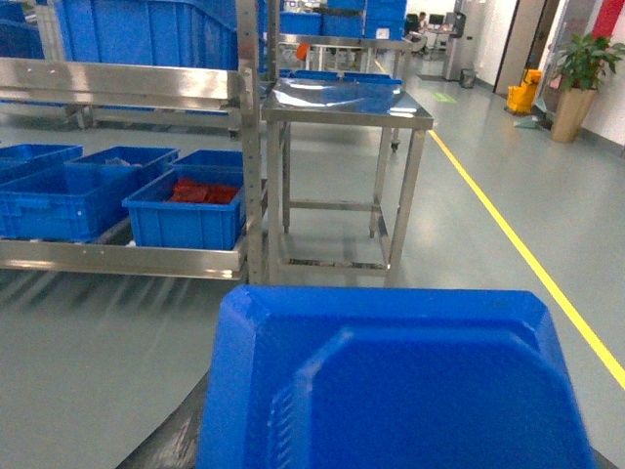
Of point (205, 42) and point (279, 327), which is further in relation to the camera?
point (205, 42)

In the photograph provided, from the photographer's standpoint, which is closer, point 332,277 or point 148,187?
point 148,187

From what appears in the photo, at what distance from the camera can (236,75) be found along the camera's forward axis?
1088mm

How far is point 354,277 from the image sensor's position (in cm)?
187.8

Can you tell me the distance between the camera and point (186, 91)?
1.014 metres

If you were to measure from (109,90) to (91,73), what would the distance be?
5.4 cm

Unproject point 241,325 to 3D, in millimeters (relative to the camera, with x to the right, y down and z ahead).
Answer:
(-15, 16, 76)

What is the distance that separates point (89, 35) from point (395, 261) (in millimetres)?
1199

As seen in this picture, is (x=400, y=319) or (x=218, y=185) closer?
(x=400, y=319)

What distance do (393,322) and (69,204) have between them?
1476 millimetres

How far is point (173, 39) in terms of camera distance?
3.200 ft

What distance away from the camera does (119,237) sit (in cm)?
144.3

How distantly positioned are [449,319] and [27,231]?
1609 mm

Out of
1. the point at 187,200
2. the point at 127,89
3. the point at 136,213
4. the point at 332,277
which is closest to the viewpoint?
the point at 127,89

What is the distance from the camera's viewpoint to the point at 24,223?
4.299 ft

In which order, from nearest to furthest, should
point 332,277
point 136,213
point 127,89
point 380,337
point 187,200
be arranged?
point 380,337 → point 127,89 → point 136,213 → point 187,200 → point 332,277

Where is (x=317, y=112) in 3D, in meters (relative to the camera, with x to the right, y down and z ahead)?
(-0.010, -0.417, 1.249)

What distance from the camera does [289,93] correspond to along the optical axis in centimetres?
149.4

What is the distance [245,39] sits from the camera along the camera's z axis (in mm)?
1077

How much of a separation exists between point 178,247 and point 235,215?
0.220 m

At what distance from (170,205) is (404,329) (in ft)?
4.209

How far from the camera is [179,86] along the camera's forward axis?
100.8 cm

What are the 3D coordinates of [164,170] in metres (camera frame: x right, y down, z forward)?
(-0.752, -0.356, 1.897)
